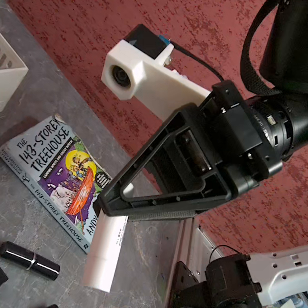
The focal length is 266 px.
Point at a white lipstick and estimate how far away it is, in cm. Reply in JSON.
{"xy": [105, 252], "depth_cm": 16.3}
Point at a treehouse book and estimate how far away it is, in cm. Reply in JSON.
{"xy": [63, 170], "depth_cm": 42.5}
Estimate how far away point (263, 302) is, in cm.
38.3
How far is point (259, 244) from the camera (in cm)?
75.0
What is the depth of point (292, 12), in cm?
17.4
